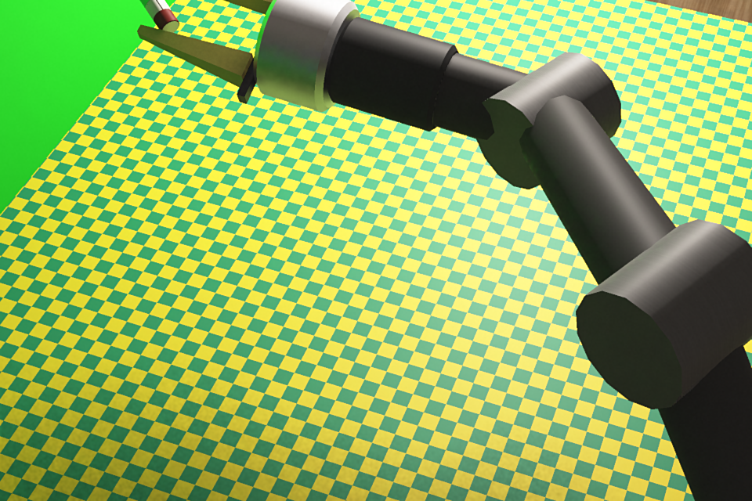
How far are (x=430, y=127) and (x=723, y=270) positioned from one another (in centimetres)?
29.1

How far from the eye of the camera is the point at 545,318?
97.6 cm

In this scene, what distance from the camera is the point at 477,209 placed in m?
1.056

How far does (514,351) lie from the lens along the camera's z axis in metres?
0.954

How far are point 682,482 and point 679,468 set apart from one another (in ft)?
0.037

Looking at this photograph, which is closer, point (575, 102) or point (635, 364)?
point (635, 364)

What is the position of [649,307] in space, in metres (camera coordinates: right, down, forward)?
(0.124, 0.026, 0.591)

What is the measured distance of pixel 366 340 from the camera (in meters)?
0.961

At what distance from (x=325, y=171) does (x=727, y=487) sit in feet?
1.745

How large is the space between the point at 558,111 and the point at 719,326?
0.233 meters

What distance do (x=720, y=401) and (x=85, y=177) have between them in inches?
24.75

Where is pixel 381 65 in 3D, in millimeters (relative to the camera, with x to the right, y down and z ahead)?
(4, -119, 840)

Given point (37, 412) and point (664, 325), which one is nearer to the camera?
point (664, 325)

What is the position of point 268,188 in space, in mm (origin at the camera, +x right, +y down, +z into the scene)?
(-89, -51, 1072)

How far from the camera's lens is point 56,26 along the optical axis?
3.468ft

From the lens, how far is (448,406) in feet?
3.018

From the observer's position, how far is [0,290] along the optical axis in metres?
0.995

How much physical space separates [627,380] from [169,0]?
75.3 cm

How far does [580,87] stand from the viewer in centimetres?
82.5

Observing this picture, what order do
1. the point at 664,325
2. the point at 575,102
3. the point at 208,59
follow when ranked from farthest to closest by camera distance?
the point at 208,59
the point at 575,102
the point at 664,325

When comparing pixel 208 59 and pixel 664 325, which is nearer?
pixel 664 325

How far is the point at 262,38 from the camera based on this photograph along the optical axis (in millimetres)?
847

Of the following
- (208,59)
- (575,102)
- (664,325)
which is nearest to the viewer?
(664,325)
